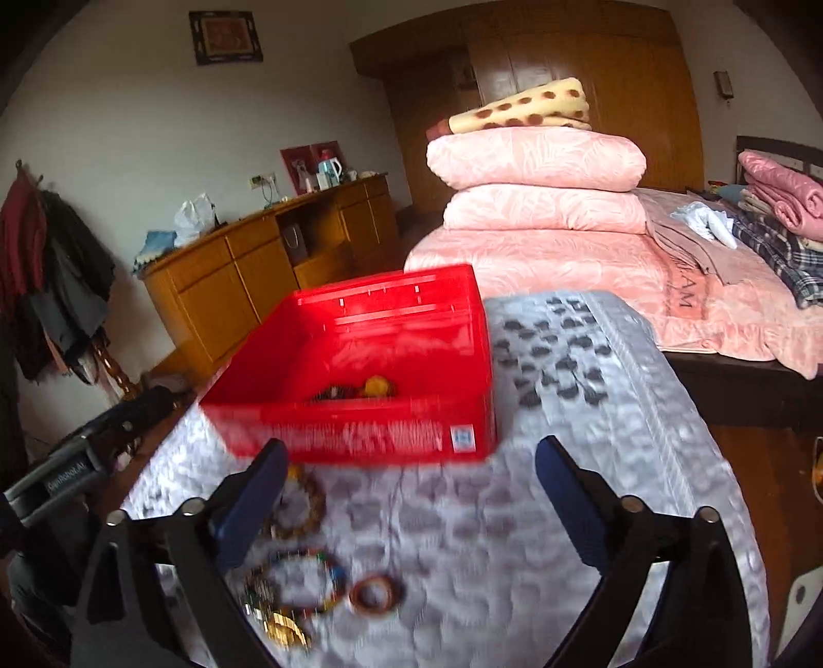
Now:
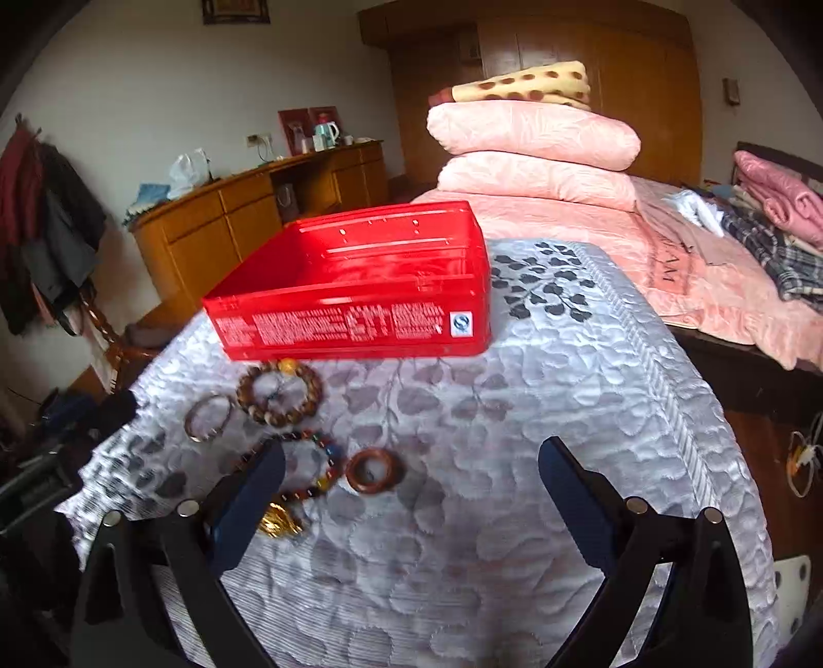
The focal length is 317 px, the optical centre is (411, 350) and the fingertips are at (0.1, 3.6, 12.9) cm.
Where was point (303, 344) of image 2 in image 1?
[303, 453]
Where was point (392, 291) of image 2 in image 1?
[387, 411]
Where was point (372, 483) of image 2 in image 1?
[375, 607]
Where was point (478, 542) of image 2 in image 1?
[473, 664]
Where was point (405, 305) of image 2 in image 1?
[401, 422]
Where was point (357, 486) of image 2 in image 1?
[360, 608]
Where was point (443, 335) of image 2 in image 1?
[444, 449]
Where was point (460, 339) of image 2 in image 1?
[462, 452]
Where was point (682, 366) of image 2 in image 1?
[702, 448]
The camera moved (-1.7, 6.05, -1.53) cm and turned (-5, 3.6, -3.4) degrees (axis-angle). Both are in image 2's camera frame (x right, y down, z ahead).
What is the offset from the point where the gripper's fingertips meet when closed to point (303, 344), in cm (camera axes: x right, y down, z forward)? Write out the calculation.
Same point in image 1: (303, 453)
Lens distortion: too large to triangulate
Depth by eye ≈ 24.7 cm
Right of the camera ≈ -8.8 cm
Down from the camera ≈ -0.5 cm
From the fingertips = (right, down, depth) - fingertips = (-8.8, -0.5, 24.7) - (0.1, 3.6, 12.9) = (-8.9, -4.1, 11.8) cm
Between the fingers? no
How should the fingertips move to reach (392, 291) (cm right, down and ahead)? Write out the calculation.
Same point in image 1: (387, 411)
Lens distortion: small
Corrected for the turn = (387, 411) rotated by (5, -3.6, 3.4) degrees = (365, 381)
Shift in y = 381 - 291 = 90 px
Pixels from centre = 381 - 350 = 31 px
Depth = (focal length × move down - pixels from centre × move ahead) / shift = (317 × 6.05 - 31 × (-1.53)) / 90 = (1917.85 - (-47.43)) / 90 = 1965.28 / 90 = 21.8 cm
Right of the camera = (x - centre x) × depth / focal length = (392 - 411) × 21.8 / 317 = -1.3 cm
Down from the camera = (y - centre y) × depth / focal length = (291 - 350) × 21.8 / 317 = -4.1 cm
From the fingertips = (right, down, depth) - fingertips = (-1.3, -4.1, 21.8) - (0.1, 3.6, 12.9) = (-1.4, -7.7, 8.9) cm
Between the fingers? no
